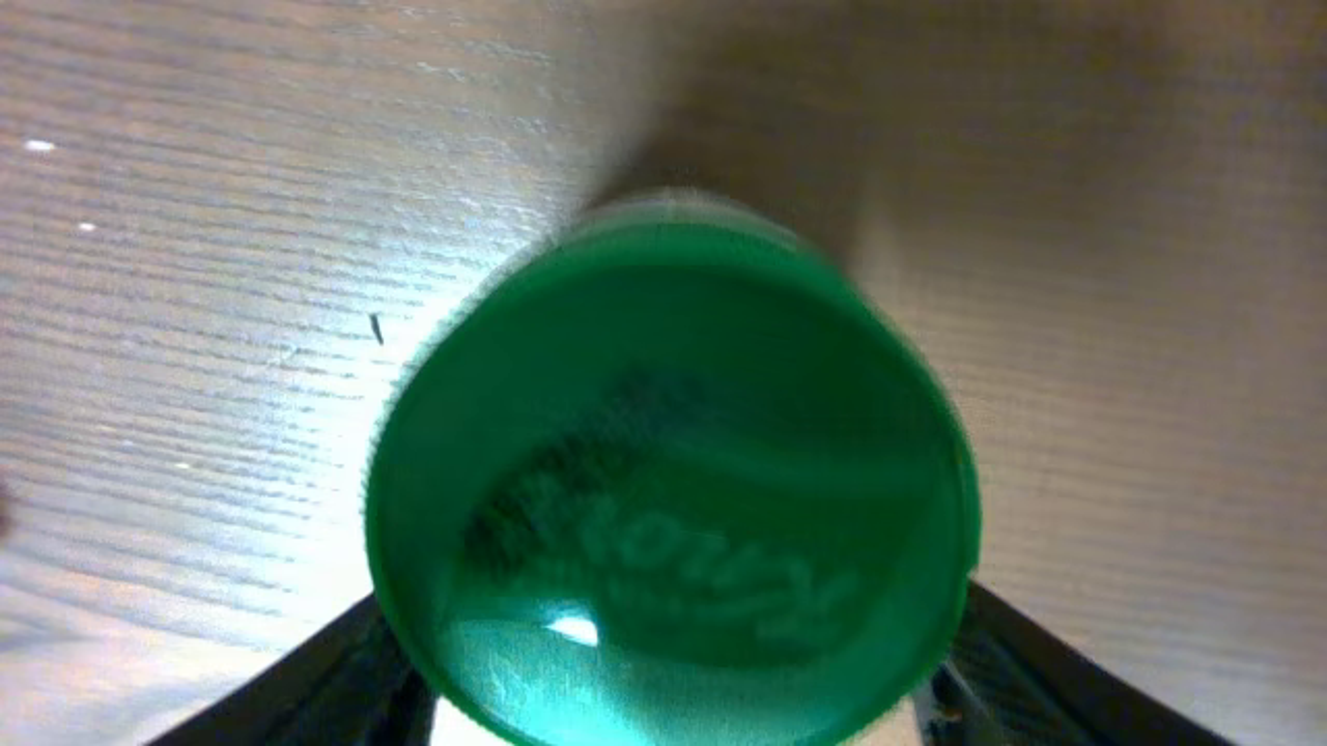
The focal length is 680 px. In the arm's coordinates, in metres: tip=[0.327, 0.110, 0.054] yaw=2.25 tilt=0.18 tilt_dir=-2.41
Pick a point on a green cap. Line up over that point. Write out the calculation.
Green cap: at (674, 517)
Where the gripper would land: (655, 617)
Offset right in the picture ≈ 0.002 m
Offset up in the picture ≈ 0.025 m
Picture right, in the arm's axes = (cos(yaw), sin(yaw)) = (cos(2.25), sin(2.25)) = (-0.628, 0.778)
Picture up, in the arm's axes = (-sin(yaw), cos(yaw)) = (-0.778, -0.628)
Move = offset right · picture right + offset up · picture up = 0.002 · (-0.628, 0.778) + 0.025 · (-0.778, -0.628) = (-0.021, -0.014) m
New position = tip + move = (0.327, 0.110) + (-0.021, -0.014) = (0.306, 0.096) m
Length of the move = √((-0.021)² + (-0.014)²) = 0.025 m
Lined up already (within 0.02 m)? 0.025 ≥ 0.02, so no
